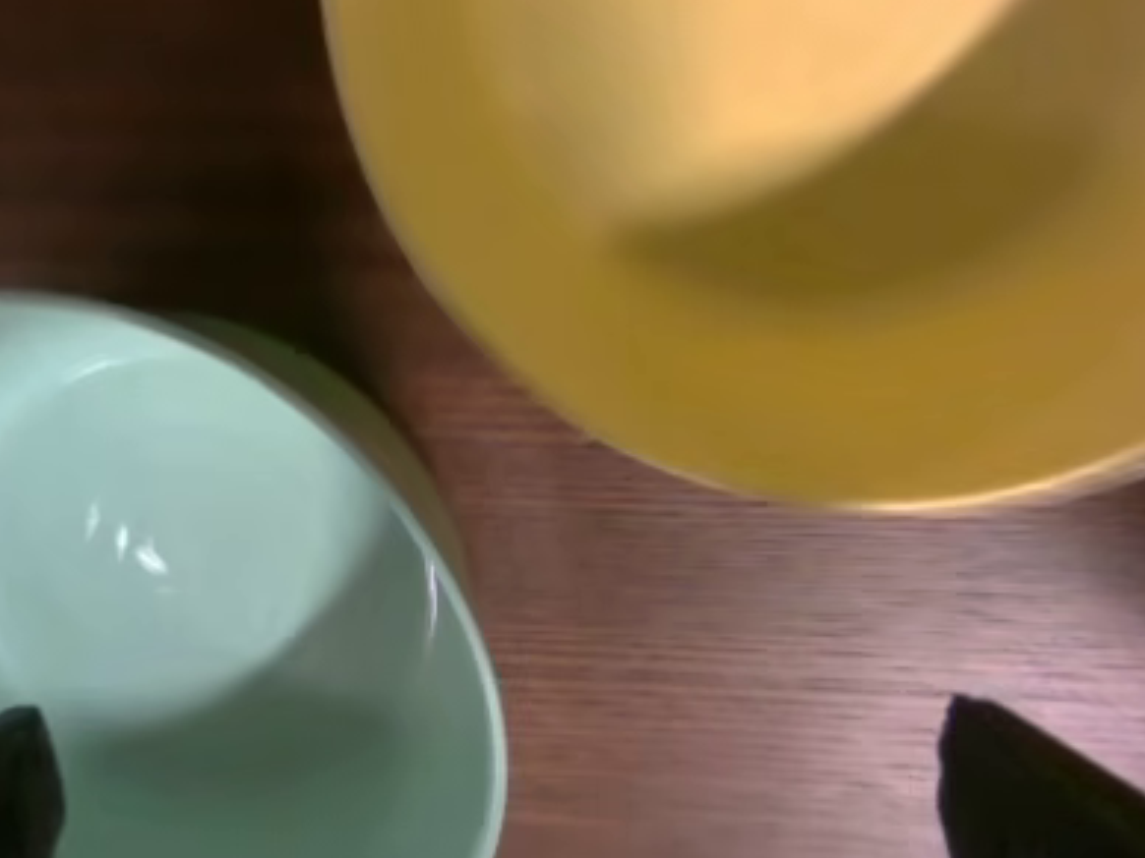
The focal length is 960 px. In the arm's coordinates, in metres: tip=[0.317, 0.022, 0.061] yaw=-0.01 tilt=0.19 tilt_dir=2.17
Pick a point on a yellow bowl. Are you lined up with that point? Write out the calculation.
Yellow bowl: pixel (1096, 255)
Going straight down, the gripper lands at: (524, 503)
Error right in the image ≈ 0.078 m
Error up in the image ≈ 0.045 m
Image right, in the arm's axes = (cos(yaw), sin(yaw)) = (cos(-0.01), sin(-0.01)) = (1.000, -0.010)
Image up, in the arm's axes = (-sin(yaw), cos(yaw)) = (0.010, 1.000)
Move = error right * image right + error up * image up = 0.078 * (1.000, -0.010) + 0.045 * (0.010, 1.000) = (0.078, 0.044) m
Target = tip + move = (0.317, 0.022) + (0.078, 0.044) = (0.395, 0.066) m
Length of the move = sqrt(0.078^2 + 0.044^2) = 0.090 m
Lined up (within 0.02 m)? 0.090 >= 0.02, so no
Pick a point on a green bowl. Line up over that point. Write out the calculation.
Green bowl: pixel (54, 502)
Going straight down, the gripper lands at: (524, 503)
Error right in the image ≈ -0.085 m
Error up in the image ≈ -0.004 m
Image right, in the arm's axes = (cos(yaw), sin(yaw)) = (cos(-0.01), sin(-0.01)) = (1.000, -0.010)
Image up, in the arm's axes = (-sin(yaw), cos(yaw)) = (0.010, 1.000)
Move = error right * image right + error up * image up = -0.085 * (1.000, -0.010) + (-0.004) * (0.010, 1.000) = (-0.085, -0.003) m
Target = tip + move = (0.317, 0.022) + (-0.085, -0.003) = (0.232, 0.019) m
Length of the move = sqrt((-0.085)^2 + (-0.003)^2) = 0.085 m
Lined up before moving (within 0.02 m)? 0.085 >= 0.02, so no
